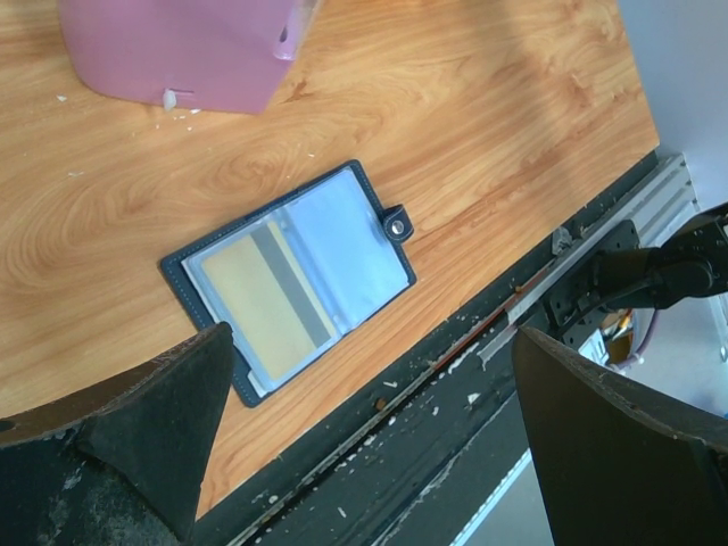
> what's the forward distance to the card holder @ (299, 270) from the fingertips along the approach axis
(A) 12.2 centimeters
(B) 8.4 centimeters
A
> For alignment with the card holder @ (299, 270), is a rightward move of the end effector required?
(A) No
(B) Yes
A
